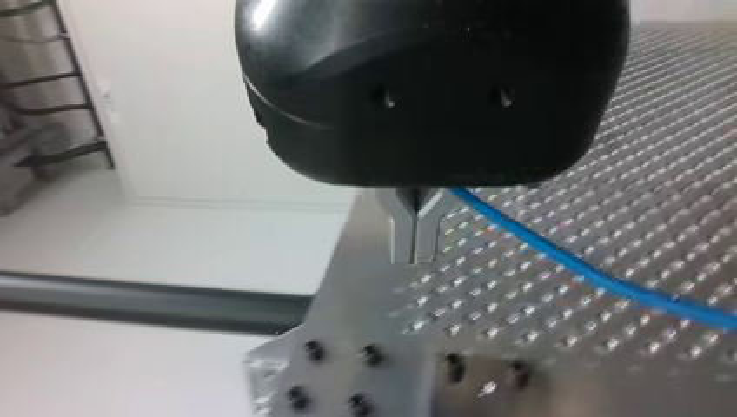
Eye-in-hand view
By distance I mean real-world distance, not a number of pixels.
Q1. How far from the spot at pixel 616,122 is the spot at pixel 555,195?
A1. I'd say 15.2 centimeters.

Q2. Compared with the spot at pixel 555,195, is the spot at pixel 127,58 closer to the camera? True or false?
A2. False.

Q3. How much larger is the depth of the spot at pixel 272,240 than that of the spot at pixel 510,235?
A3. About 114.4 centimeters further away.

Q4. The spot at pixel 616,122 — depth?
A4. I'd estimate 49.3 centimeters.

Q5. Please compare the spot at pixel 127,313 and the spot at pixel 61,235 and say which is nearer to the camera.
A5. I'd say the spot at pixel 127,313.

Q6. How far is the spot at pixel 127,313 located from the spot at pixel 510,235?
A6. About 26.6 centimeters, straight-line.

